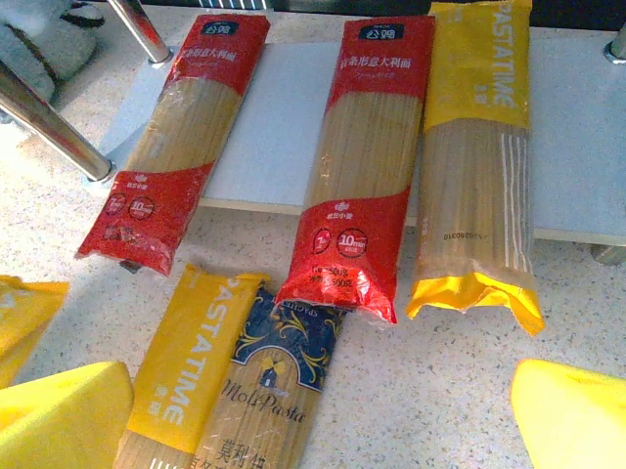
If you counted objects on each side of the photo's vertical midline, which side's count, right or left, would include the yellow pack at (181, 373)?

left

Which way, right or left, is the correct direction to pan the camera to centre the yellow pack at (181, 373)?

left

